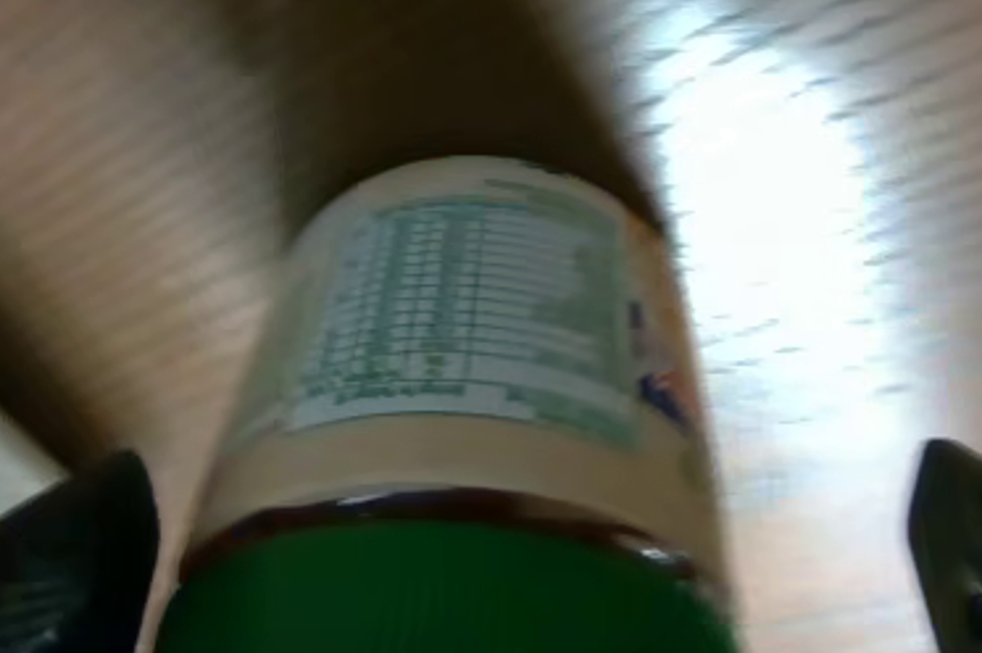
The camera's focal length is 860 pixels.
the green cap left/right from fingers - 9 millimeters to the left
